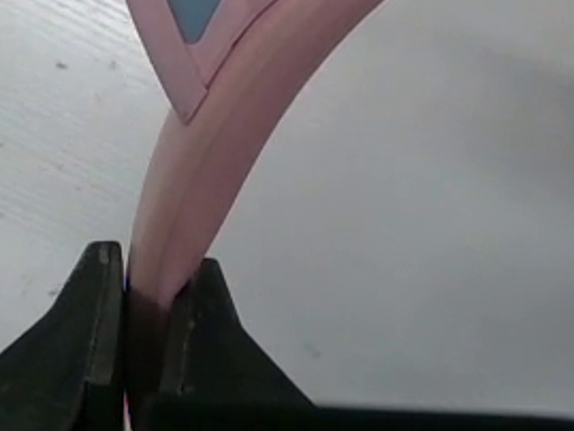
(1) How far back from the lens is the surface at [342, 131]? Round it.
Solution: 0.42 meters
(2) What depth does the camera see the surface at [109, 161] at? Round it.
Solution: 0.41 meters
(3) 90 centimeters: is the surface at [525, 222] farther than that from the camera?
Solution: no
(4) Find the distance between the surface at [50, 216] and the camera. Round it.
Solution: 0.41 meters
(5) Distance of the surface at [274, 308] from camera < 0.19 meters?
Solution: no
